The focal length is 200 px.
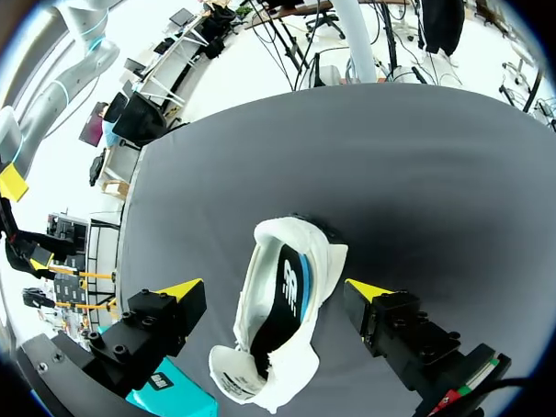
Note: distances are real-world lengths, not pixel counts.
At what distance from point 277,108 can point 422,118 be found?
0.881 feet

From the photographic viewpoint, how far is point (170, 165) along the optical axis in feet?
1.631

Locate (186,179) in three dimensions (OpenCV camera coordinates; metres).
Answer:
(-0.225, -0.071, 0.435)

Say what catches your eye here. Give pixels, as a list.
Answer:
- shoe (277, 352)

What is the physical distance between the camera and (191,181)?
42.0 cm

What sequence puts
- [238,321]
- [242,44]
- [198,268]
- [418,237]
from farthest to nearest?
1. [242,44]
2. [198,268]
3. [418,237]
4. [238,321]

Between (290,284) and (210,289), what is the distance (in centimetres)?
20.5

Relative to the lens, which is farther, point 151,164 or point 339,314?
point 151,164

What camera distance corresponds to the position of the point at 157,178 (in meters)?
0.525

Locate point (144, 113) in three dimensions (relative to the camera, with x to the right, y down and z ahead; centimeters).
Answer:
(-128.5, -92.6, 138.6)

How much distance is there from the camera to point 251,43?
78.84 inches

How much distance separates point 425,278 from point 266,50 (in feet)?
8.431

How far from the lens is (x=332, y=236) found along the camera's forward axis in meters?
0.247

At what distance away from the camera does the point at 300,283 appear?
0.572 ft

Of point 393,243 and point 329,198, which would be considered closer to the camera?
point 393,243

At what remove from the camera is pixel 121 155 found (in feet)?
5.692

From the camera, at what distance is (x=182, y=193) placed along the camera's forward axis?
429 mm

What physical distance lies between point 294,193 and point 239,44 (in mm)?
3224
